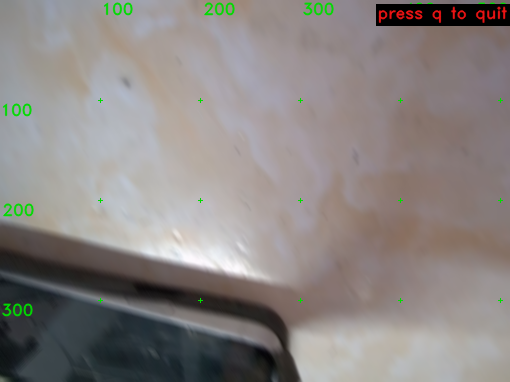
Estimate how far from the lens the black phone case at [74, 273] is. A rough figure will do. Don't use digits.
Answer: ten centimetres
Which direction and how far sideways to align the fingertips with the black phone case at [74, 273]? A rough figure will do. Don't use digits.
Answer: left eight centimetres
